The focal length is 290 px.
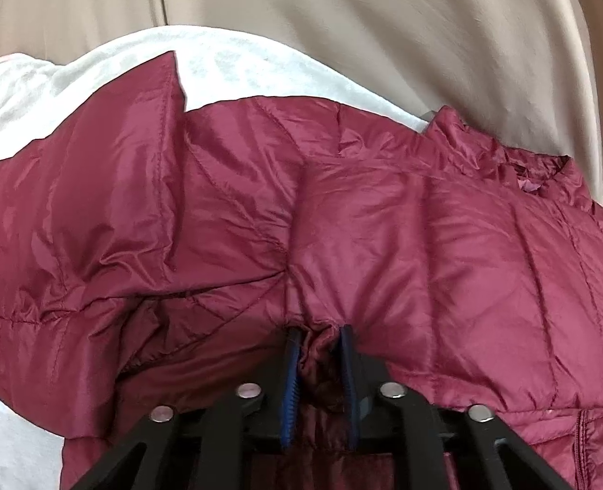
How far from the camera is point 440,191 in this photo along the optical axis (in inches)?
6.35

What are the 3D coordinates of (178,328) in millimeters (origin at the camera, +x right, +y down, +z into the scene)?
(-54, 35, 115)

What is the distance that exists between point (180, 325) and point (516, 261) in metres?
0.172

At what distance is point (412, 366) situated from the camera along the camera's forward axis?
102 mm

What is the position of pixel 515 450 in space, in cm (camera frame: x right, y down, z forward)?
(5.2, 5.0, 4.3)

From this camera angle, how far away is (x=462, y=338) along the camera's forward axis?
103 millimetres

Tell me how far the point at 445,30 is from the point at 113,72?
0.294 metres

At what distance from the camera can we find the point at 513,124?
220 mm

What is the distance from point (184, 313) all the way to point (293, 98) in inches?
6.41

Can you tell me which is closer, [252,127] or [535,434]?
[535,434]

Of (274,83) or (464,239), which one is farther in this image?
(274,83)

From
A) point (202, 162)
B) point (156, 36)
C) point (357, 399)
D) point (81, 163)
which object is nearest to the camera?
point (357, 399)

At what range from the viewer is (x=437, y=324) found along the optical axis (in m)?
0.109

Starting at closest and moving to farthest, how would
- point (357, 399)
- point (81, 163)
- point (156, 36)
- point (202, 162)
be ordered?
1. point (357, 399)
2. point (81, 163)
3. point (202, 162)
4. point (156, 36)

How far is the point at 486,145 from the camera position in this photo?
0.228 m

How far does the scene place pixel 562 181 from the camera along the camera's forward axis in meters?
0.198

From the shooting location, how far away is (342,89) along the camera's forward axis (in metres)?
0.251

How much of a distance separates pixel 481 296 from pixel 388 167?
101mm

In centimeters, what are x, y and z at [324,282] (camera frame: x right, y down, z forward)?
(1.0, 1.6, 12.8)

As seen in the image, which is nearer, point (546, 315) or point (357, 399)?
point (357, 399)

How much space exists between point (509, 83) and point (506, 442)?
0.281m

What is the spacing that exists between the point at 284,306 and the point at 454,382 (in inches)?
3.17

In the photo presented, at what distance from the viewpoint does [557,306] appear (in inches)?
4.51
